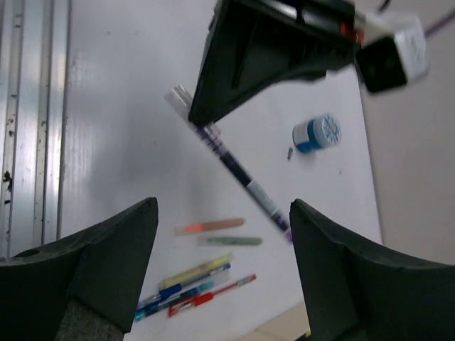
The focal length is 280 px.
Q: Should the hand be moved left or right to match up with the yellow pen at x=195, y=273?
A: Looks like left.
Q: Is the tool tip left of the red pen at x=200, y=300? Yes or no?
A: no
Q: how far ahead of the gripper tips is the yellow pen at x=195, y=273 along its axis
Round it.
A: 5 cm in the pointing direction.
